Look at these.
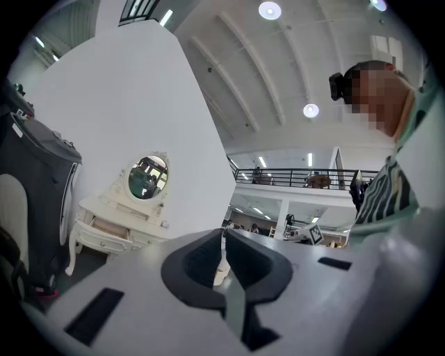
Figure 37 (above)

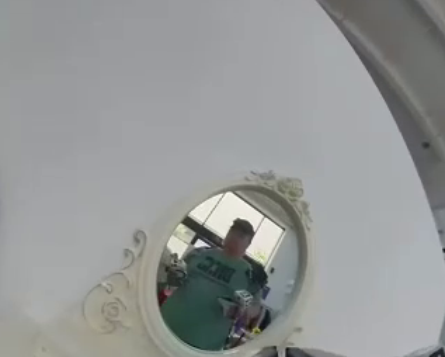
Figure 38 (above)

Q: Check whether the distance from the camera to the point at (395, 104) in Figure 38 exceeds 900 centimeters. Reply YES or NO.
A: NO
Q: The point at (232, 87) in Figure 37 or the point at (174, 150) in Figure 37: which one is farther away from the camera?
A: point at (232, 87) in Figure 37
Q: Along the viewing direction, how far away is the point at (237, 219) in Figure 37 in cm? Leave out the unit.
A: 614
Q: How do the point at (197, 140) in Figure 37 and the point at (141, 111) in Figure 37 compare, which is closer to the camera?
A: point at (141, 111) in Figure 37
